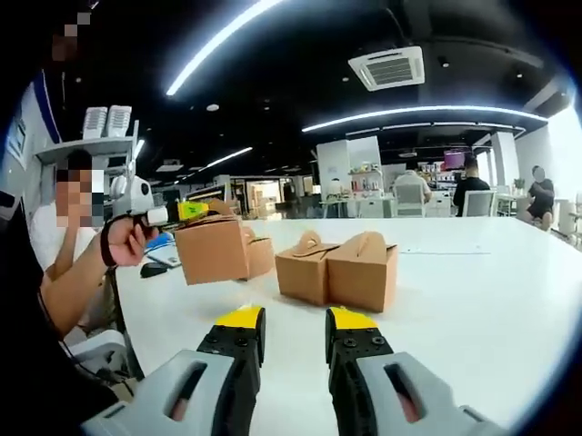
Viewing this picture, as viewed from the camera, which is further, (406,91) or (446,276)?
(406,91)

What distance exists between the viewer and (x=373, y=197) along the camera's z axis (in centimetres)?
322.5

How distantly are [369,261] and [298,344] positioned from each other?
149 mm

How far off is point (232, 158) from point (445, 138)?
626.2 centimetres

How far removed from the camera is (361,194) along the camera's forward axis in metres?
3.592

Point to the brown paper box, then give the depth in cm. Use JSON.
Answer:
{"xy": [211, 251], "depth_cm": 24.1}

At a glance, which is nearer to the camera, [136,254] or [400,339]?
[400,339]

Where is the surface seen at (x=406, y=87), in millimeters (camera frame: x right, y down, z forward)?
(1861, -2204, 2218)

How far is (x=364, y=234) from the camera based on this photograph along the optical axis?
296 mm

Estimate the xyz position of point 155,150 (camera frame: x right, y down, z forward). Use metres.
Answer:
(-3.498, -1.725, 3.621)

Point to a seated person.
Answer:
(77, 236)

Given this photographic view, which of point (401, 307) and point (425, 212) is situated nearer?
point (401, 307)

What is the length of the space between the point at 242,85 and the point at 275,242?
272.3cm

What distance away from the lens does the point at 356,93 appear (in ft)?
8.588

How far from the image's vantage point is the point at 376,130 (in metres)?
4.333

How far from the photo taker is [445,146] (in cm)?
399.8

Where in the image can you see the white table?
(473, 300)

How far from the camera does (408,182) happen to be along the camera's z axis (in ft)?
7.666

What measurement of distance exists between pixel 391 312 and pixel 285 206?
4690 mm

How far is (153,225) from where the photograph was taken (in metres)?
0.230
